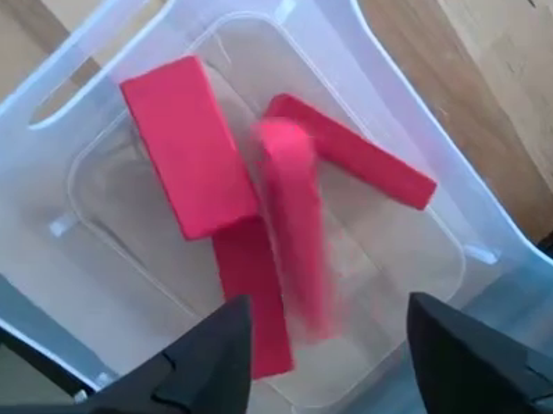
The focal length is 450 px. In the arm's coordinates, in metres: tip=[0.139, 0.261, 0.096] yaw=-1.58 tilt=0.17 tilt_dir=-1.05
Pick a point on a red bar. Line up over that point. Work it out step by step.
Red bar: at (242, 242)
Spot straight below the gripper: (294, 239)
Gap right in the image ≈ -0.019 m
Gap up in the image ≈ -0.004 m
Image right, in the arm's axes = (cos(yaw), sin(yaw)) = (cos(-1.58), sin(-1.58)) = (-0.009, -1.000)
Image up, in the arm's axes = (-sin(yaw), cos(yaw)) = (1.000, -0.009)
Move = gap right · image right + gap up · image up = -0.019 · (-0.009, -1.000) + (-0.004) · (1.000, -0.009) = (-0.004, 0.019) m
Goal = tip + move = (0.139, 0.261) + (-0.004, 0.019) = (0.135, 0.280) m
Distance to move = √((-0.004)² + 0.019²) = 0.019 m
Lined up before moving (within 0.02 m)? 0.019 < 0.02, so yes
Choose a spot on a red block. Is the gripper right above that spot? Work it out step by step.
Red block: at (170, 100)
Spot straight below the gripper: (294, 239)
Gap right in the image ≈ -0.042 m
Gap up in the image ≈ 0.051 m
Image right, in the arm's axes = (cos(yaw), sin(yaw)) = (cos(-1.58), sin(-1.58)) = (-0.009, -1.000)
Image up, in the arm's axes = (-sin(yaw), cos(yaw)) = (1.000, -0.009)
Move = gap right · image right + gap up · image up = -0.042 · (-0.009, -1.000) + 0.051 · (1.000, -0.009) = (0.051, 0.042) m
Goal = tip + move = (0.139, 0.261) + (0.051, 0.042) = (0.190, 0.303) m
Distance to move = √(0.051² + 0.042²) = 0.066 m
Lined up (within 0.02 m)? 0.066 ≥ 0.02, so no
